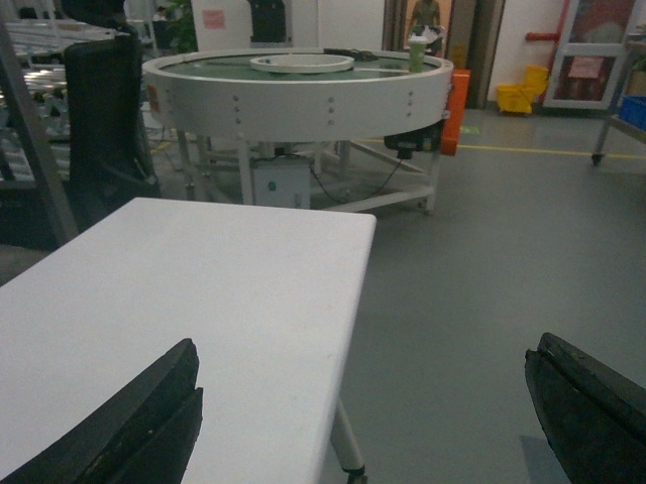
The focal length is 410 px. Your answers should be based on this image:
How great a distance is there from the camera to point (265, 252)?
0.642 metres

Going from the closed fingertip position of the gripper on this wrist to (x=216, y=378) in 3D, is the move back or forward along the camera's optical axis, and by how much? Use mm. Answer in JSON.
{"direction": "forward", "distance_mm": 319}

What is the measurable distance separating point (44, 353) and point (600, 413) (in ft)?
1.748

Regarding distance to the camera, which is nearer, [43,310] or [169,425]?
[169,425]

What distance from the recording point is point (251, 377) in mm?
420

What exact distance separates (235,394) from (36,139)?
91.2 centimetres

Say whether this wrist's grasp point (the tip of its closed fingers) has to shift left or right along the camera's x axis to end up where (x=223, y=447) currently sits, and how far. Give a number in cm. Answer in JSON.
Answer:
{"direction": "left", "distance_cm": 10.3}

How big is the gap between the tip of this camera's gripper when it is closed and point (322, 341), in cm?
37.6

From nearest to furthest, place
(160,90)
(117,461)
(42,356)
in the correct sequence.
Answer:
(117,461)
(42,356)
(160,90)

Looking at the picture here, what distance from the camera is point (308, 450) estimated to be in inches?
13.79

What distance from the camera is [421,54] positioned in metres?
1.986

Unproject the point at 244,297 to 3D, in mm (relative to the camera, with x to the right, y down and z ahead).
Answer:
(-116, 60, 541)

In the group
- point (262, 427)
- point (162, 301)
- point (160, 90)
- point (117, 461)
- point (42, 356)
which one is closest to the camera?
point (117, 461)

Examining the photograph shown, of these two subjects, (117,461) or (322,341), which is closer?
(117,461)

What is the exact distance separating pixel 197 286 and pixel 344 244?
0.235m

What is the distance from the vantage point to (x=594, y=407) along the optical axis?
0.081 m

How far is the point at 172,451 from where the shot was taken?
0.286ft

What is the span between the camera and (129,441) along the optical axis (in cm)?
7.1

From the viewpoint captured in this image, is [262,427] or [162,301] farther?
[162,301]

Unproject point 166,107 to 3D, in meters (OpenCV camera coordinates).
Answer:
(-0.736, -0.644, 1.801)

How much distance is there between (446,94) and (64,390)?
2034mm

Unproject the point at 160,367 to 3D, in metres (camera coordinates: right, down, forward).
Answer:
(-0.036, 0.024, 0.086)

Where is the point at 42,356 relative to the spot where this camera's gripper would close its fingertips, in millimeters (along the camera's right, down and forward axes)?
(-328, 93, 349)

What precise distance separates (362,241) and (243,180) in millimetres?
1236

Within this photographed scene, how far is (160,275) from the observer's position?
59.1 cm

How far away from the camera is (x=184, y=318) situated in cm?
50.6

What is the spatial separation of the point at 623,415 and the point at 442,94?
6.922 feet
